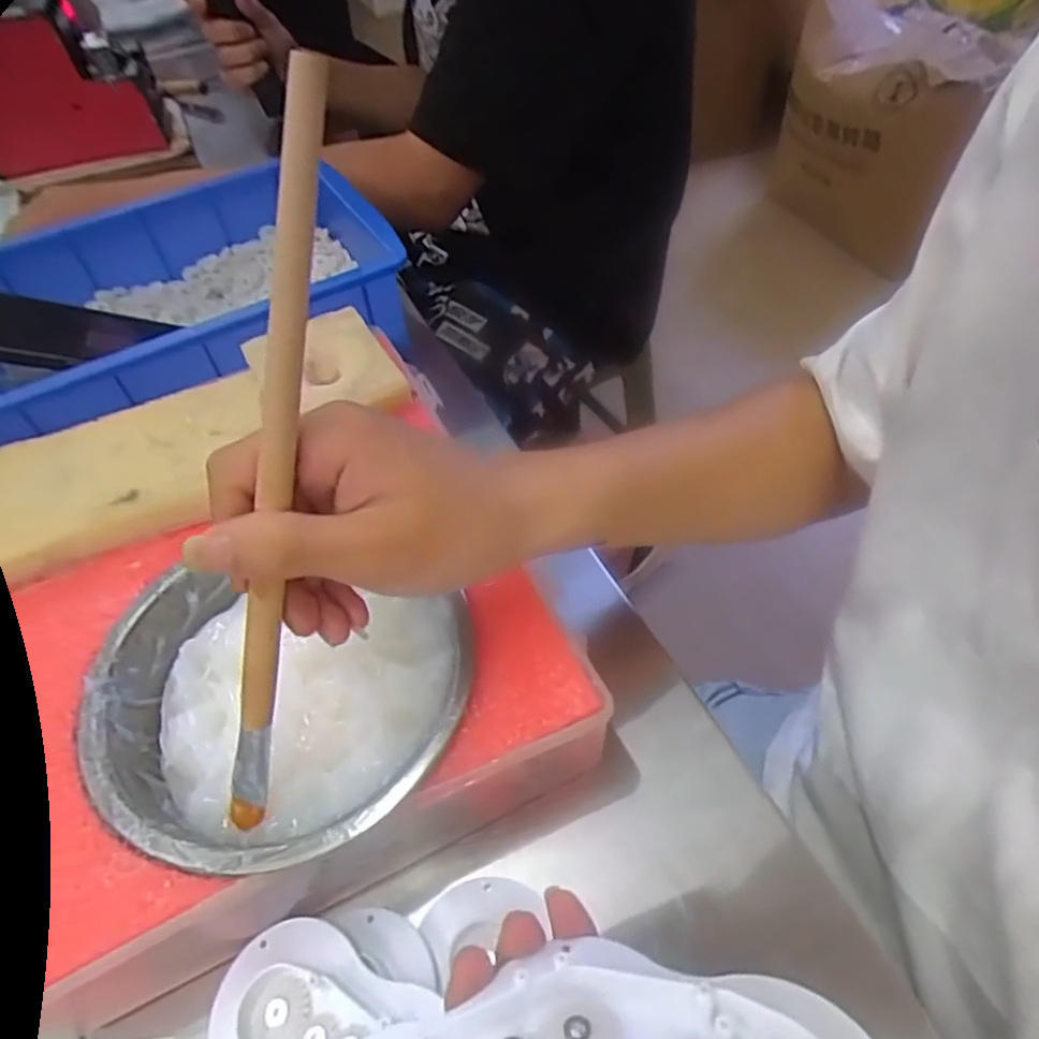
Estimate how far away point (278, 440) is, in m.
0.23
